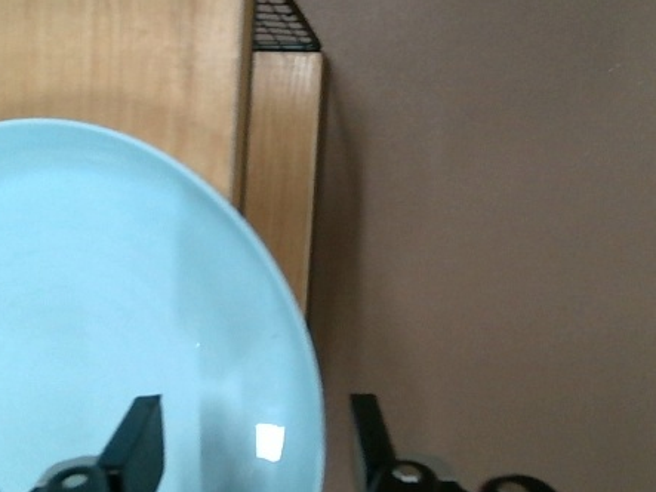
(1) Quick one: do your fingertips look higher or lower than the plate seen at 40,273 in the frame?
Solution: In the frame, the fingertips appear lower than the plate seen at 40,273.
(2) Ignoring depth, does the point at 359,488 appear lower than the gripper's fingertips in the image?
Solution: Yes.
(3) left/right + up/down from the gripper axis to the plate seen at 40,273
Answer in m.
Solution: Move 0.073 metres to the left and 0.036 metres up.
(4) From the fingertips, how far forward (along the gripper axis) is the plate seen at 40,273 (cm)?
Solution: About 3.3 centimetres along the axis.
